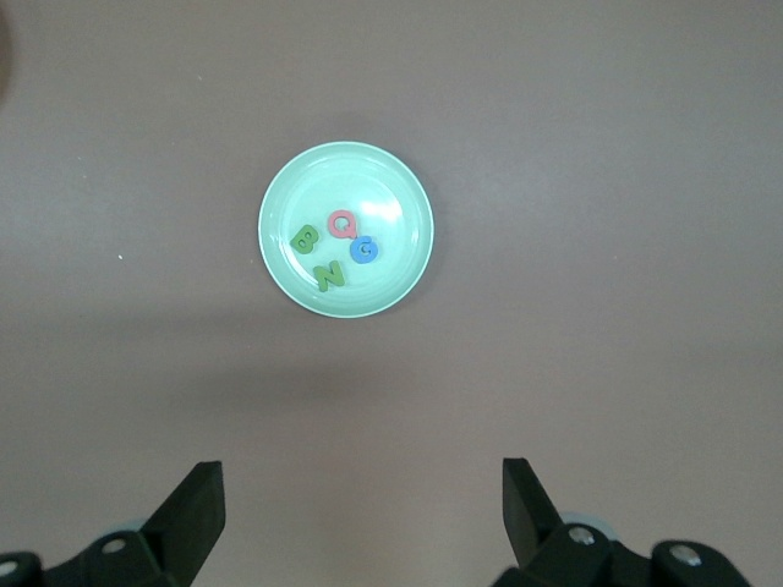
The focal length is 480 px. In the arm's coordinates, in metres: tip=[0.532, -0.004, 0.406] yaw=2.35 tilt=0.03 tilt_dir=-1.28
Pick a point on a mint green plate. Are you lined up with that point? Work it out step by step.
Mint green plate: pixel (349, 263)
Spot straight below the gripper: (391, 310)
Gap right in the image ≈ -0.049 m
Gap up in the image ≈ 0.057 m
Image right, in the arm's axes = (cos(yaw), sin(yaw)) = (cos(2.35), sin(2.35)) = (-0.703, 0.711)
Image up, in the arm's axes = (-sin(yaw), cos(yaw)) = (-0.711, -0.703)
Move = gap right × image right + gap up × image up = -0.049 × (-0.703, 0.711) + 0.057 × (-0.711, -0.703) = (-0.006, -0.075) m
Target = tip + move = (0.532, -0.004) + (-0.006, -0.075) = (0.526, -0.079) m
Length of the move = √((-0.006)² + (-0.075)²) = 0.075 m
Lined up (within 0.02 m)? 0.075 ≥ 0.02, so no
